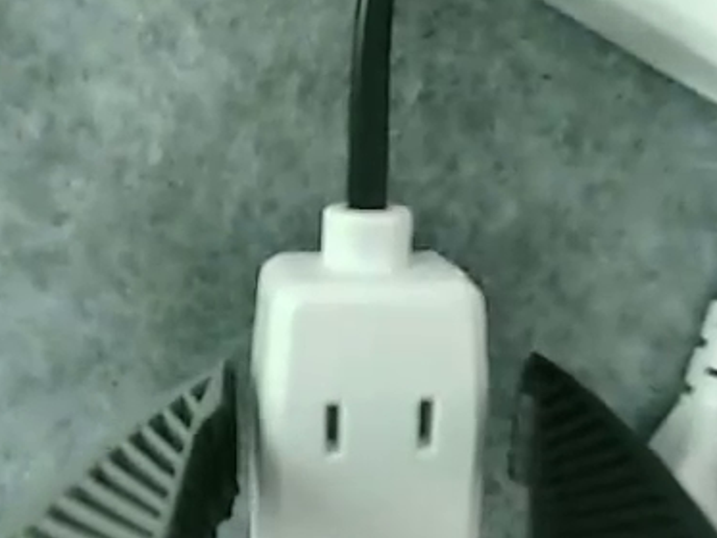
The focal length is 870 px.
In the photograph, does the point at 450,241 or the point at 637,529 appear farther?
the point at 450,241

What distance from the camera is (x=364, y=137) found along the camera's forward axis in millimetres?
106

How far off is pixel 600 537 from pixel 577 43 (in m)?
0.07

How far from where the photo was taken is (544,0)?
11.9cm

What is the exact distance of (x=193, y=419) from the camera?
4.24 inches

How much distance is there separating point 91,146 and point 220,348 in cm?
3.5

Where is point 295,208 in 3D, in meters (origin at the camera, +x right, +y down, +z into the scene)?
(-0.009, -0.009, 0.122)

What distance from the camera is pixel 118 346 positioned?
0.13 meters

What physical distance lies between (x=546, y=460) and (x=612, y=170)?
0.05 metres

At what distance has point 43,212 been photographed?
0.12 meters

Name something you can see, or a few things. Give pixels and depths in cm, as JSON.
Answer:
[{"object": "white two-outlet socket", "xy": [368, 435], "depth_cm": 11.1}]

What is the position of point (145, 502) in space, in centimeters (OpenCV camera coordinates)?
(-2.3, 2.5, 9.4)

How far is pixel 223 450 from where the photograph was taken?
11.3 cm

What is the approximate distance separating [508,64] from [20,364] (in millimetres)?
82

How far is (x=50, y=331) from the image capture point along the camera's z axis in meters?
0.12

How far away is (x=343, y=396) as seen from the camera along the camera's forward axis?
0.11 m
